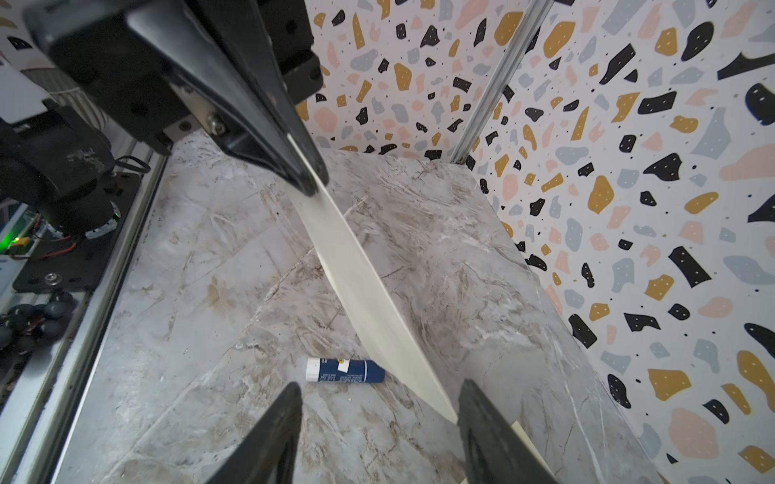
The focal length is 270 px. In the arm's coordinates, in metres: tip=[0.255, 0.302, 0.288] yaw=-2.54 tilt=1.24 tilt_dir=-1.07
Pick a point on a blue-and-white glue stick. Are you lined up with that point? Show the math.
Blue-and-white glue stick: pixel (324, 368)
Going straight down, the gripper lands at: (302, 476)
Offset right in the image ≈ 0.006 m
Offset up in the image ≈ 0.094 m
Image right, in the arm's axes = (cos(yaw), sin(yaw)) = (cos(-2.54), sin(-2.54)) = (-0.824, -0.566)
Image up, in the arm's axes = (-sin(yaw), cos(yaw)) = (0.566, -0.824)
Move = offset right * image right + offset up * image up = 0.006 * (-0.824, -0.566) + 0.094 * (0.566, -0.824) = (0.048, -0.081) m
Goal = tip + move = (0.255, 0.302) + (0.048, -0.081) = (0.303, 0.221) m
Distance to move = sqrt(0.048^2 + (-0.081)^2) = 0.094 m
Lined up (within 0.02 m)? 0.094 >= 0.02, so no
